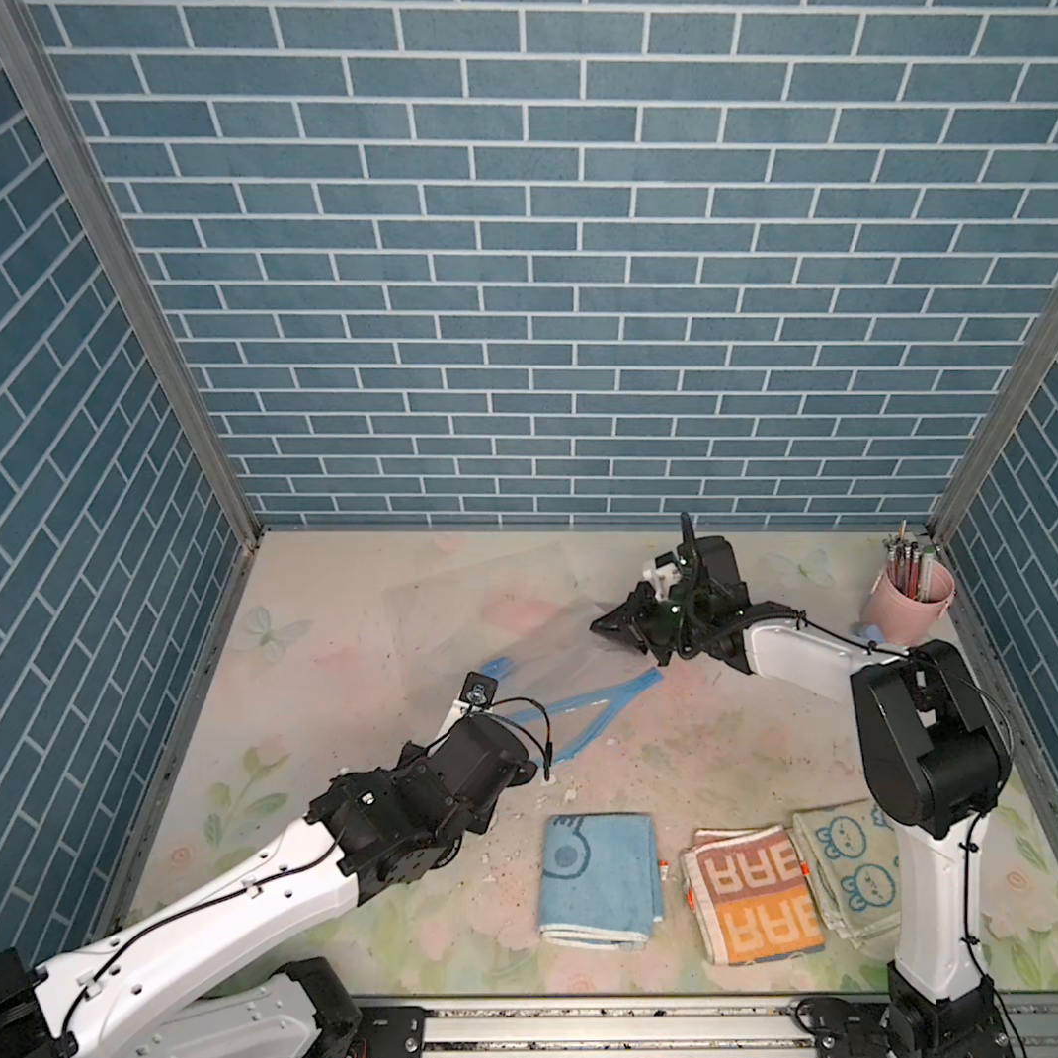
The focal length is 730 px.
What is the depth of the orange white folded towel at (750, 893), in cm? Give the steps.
Physical size ~ 14.2 cm
Opposite edges: (691, 903), (810, 883)
Size in pixels = sqrt((810 - 691)**2 + (903 - 883)**2) = 121 px
Depth = focal length * physical size / size in pixels = 730 * 14.2 / 121 = 85.7 cm
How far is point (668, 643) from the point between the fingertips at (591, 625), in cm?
12.8
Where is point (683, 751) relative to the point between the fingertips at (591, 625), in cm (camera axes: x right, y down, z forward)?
12.3, 16.8, -0.2
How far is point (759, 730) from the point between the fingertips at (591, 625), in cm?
27.4
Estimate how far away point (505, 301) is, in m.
0.96
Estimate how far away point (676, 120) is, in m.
0.80
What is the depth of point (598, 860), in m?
0.86
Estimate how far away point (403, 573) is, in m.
1.19
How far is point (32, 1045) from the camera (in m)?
0.44
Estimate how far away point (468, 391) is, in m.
1.07
